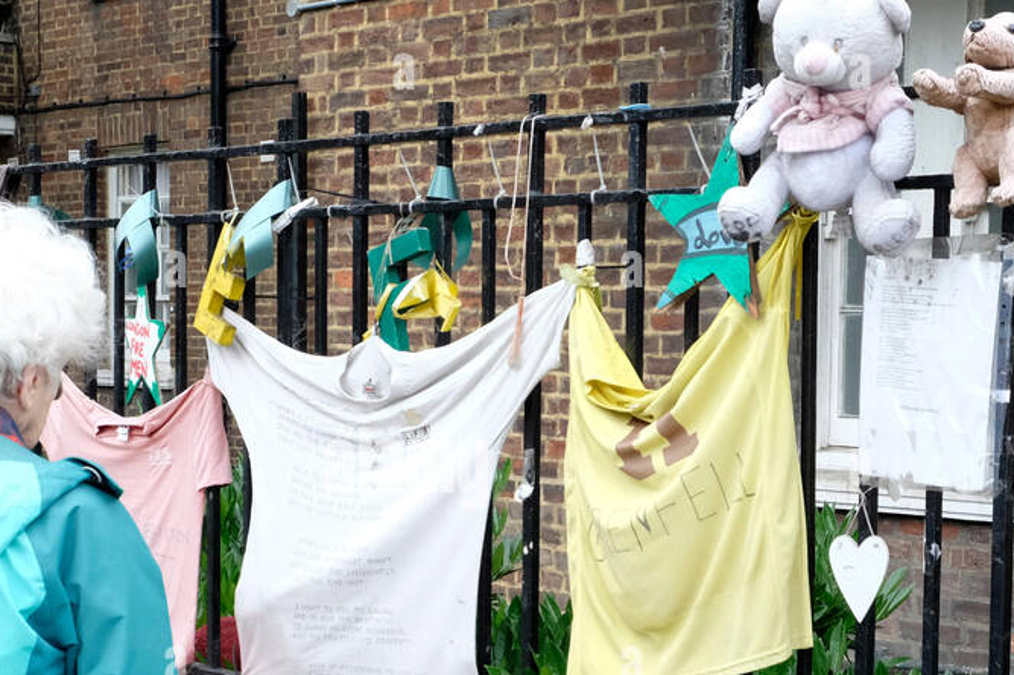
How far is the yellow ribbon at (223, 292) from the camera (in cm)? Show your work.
Edge pixels: (233, 224), (207, 337)
Actual size ≈ 29.3 cm
Apparent size = sqrt((233 - 207)^2 + (337 - 224)^2) = 116 px
Focal length ≈ 1790 px
Depth = focal length * actual size / apparent size = 1790 * 29.3 / 116 = 452.1 cm
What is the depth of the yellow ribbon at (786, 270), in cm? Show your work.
Edge pixels: (795, 207), (771, 314)
Actual size ≈ 20.8 cm
Apparent size = sqrt((795 - 771)^2 + (314 - 207)^2) = 110 px
Depth = focal length * actual size / apparent size = 1790 * 20.8 / 110 = 338.5 cm
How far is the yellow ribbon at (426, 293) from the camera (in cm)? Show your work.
Edge pixels: (392, 303), (453, 325)
Actual size ≈ 14.7 cm
Apparent size = sqrt((453 - 392)^2 + (325 - 303)^2) = 65 px
Depth = focal length * actual size / apparent size = 1790 * 14.7 / 65 = 404.8 cm
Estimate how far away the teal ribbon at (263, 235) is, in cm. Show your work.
Edge pixels: (286, 178), (248, 279)
Actual size ≈ 26.6 cm
Apparent size = sqrt((286 - 248)^2 + (279 - 178)^2) = 108 px
Depth = focal length * actual size / apparent size = 1790 * 26.6 / 108 = 440.9 cm
